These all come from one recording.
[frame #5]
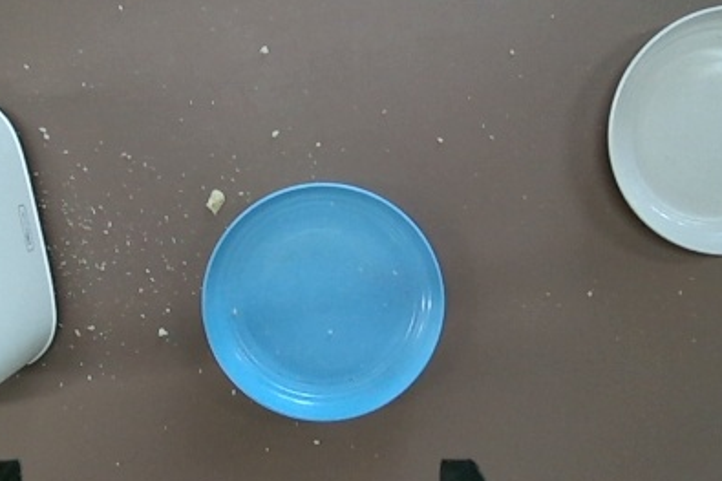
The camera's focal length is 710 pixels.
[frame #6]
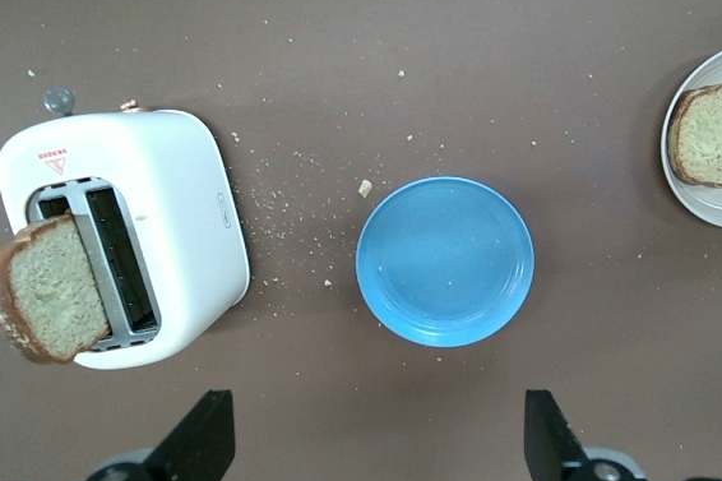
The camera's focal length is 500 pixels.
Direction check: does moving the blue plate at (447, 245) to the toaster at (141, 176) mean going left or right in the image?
left

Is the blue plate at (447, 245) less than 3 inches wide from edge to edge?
no

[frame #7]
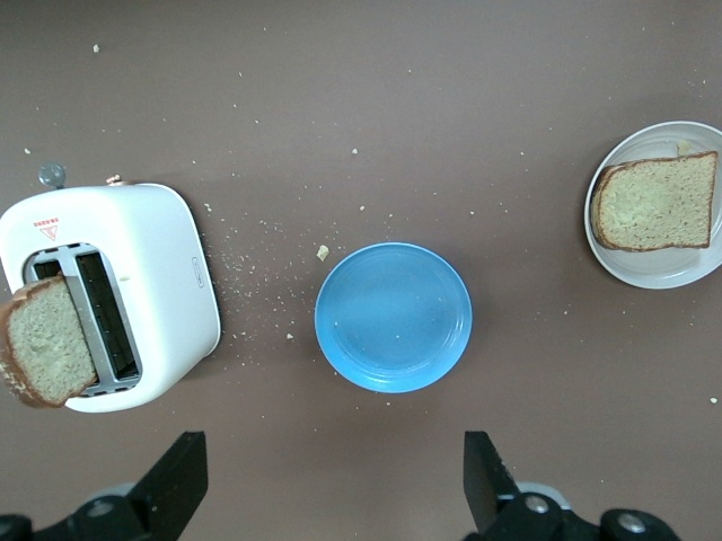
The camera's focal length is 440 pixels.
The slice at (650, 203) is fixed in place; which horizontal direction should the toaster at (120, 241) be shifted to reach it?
right

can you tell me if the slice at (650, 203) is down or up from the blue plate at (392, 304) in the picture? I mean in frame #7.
up

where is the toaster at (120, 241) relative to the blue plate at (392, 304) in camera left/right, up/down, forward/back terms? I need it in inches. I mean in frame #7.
10.2 inches to the left, 2.7 inches up, 6.4 inches back

